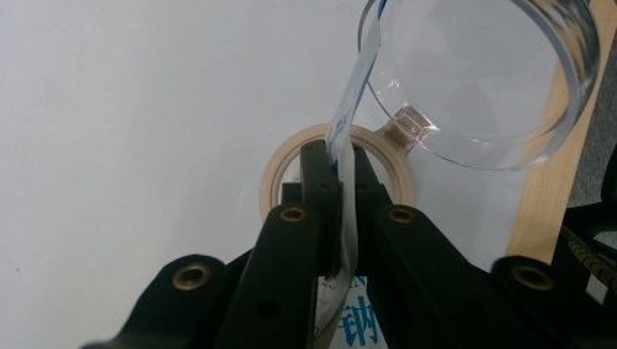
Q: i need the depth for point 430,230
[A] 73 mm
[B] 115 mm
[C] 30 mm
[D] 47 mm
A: [A]
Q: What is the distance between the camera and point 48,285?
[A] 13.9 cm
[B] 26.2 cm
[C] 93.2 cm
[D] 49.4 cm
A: [B]
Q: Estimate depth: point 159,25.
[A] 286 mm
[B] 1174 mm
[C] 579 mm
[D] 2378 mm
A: [A]
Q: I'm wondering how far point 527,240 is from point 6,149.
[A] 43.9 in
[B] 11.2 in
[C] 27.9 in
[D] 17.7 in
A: [D]
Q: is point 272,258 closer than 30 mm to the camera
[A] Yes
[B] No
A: [B]
